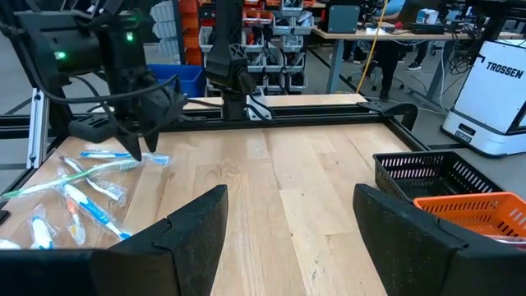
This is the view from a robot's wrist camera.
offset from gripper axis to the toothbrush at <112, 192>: Left by 26 centimeters / down by 16 centimeters
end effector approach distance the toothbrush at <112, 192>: 28 centimeters
